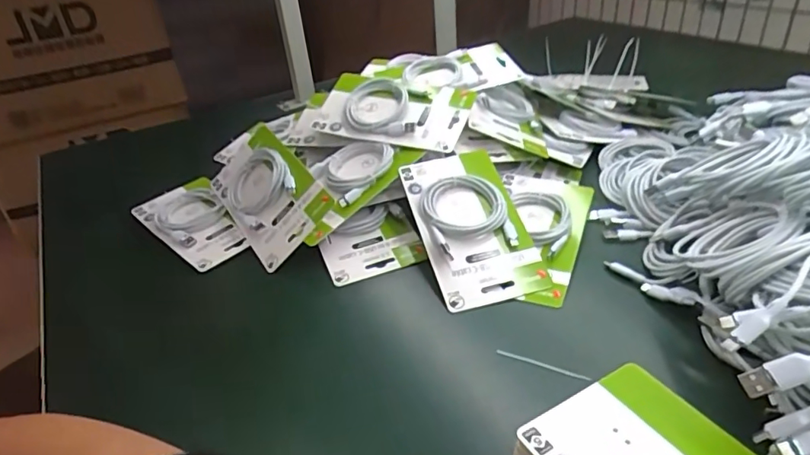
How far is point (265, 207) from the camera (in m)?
0.577
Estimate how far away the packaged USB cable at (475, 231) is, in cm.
51.7
